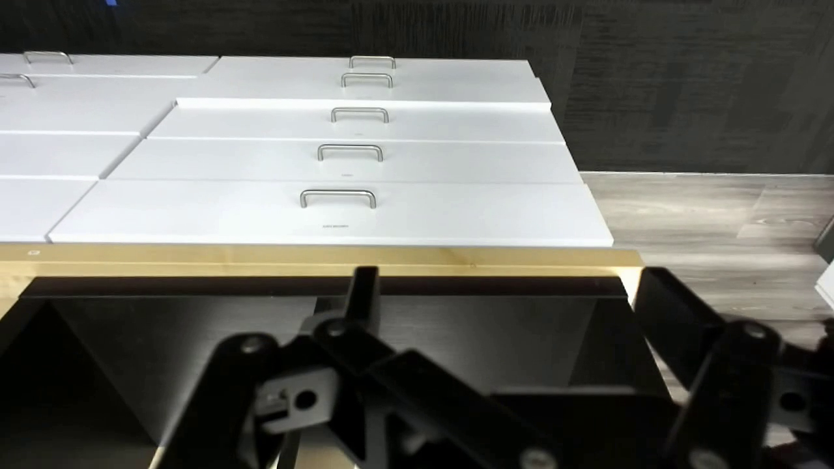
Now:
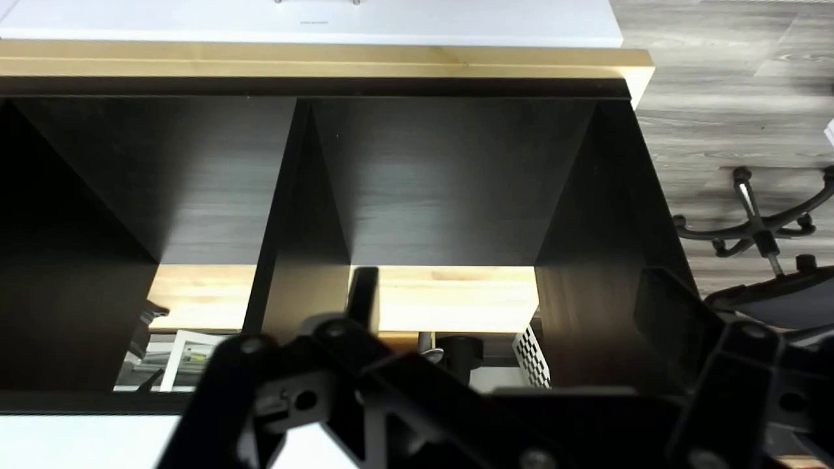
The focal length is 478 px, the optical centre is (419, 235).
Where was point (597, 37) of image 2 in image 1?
[590, 238]
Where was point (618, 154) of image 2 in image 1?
[622, 354]
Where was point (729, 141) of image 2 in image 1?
[725, 296]
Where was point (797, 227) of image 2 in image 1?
hidden
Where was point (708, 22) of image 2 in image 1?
[686, 192]
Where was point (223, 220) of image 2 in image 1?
hidden
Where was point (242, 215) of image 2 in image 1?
hidden
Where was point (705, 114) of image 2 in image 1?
[697, 271]
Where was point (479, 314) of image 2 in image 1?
out of view
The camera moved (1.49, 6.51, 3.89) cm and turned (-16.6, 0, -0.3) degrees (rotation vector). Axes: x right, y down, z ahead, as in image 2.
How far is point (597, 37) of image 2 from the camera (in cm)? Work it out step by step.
Match in image 1: (590, 238)
Lens distortion: small
With the camera's turn undone = (590, 238) rotated by (16.6, 0, 0.3) degrees = (597, 97)
Parallax in y = 97 − 37 = 60 px
Pixels from centre = 97 − 235 = -138 px
Depth = (focal length × move down − pixels from centre × move ahead) / parallax = (478 × 6.51 − (-138) × 3.89) / 60 = (3111.78 − (-536.82)) / 60 = 3648.6 / 60 = 60.8 cm
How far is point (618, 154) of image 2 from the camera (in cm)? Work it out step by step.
Match in image 1: (622, 354)
Lens distortion: small
With the camera's turn undone = (622, 354) rotated by (16.6, 0, 0.3) degrees = (616, 214)
Parallax in y = 214 − 154 = 60 px
Pixels from centre = 214 − 235 = -21 px
Depth = (focal length × move down − pixels from centre × move ahead) / parallax = (478 × 6.51 − (-21) × 3.89) / 60 = (3111.78 − (-81.69)) / 60 = 3193.47 / 60 = 53.2 cm
